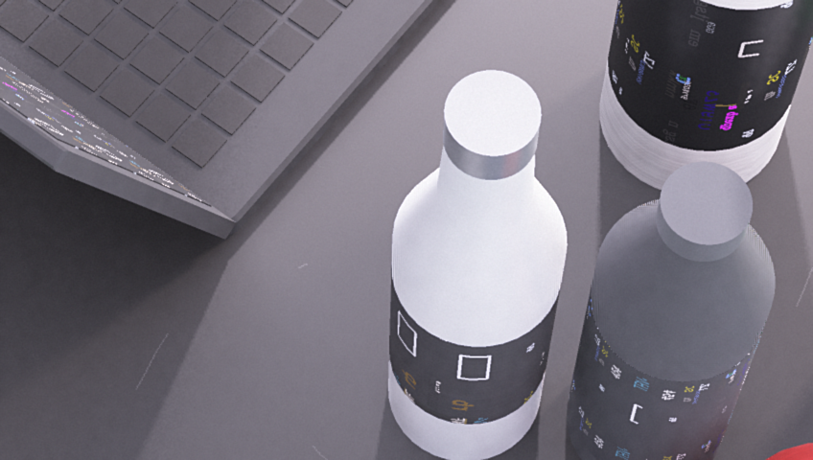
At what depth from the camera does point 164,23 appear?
104.6cm

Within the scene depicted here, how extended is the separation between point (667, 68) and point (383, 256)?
146mm

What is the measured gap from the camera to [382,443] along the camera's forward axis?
0.981m

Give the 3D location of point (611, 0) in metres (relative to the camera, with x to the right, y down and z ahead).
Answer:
(0.087, -0.097, 1.068)

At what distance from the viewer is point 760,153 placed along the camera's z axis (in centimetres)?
101.5

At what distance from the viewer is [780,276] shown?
1014 mm

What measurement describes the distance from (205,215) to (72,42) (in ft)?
0.380

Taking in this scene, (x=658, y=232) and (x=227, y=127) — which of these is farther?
(x=227, y=127)

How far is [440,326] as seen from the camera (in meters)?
0.866

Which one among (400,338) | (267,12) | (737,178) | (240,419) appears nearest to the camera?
(737,178)

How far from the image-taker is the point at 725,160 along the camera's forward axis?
39.46 inches

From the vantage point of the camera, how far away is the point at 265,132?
1025mm

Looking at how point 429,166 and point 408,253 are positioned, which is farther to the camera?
point 429,166

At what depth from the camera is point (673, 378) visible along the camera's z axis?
0.868 metres

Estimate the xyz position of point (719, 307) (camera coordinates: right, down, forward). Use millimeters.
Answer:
(104, 26, 840)

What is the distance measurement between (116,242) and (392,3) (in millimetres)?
154

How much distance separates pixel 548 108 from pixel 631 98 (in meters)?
0.066
